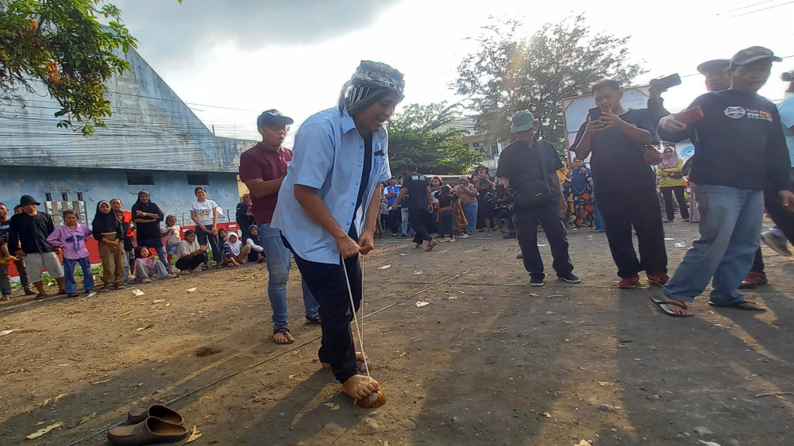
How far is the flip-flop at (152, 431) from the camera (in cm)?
205.7
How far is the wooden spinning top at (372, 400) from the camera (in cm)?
226.0
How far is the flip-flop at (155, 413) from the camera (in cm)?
219.9
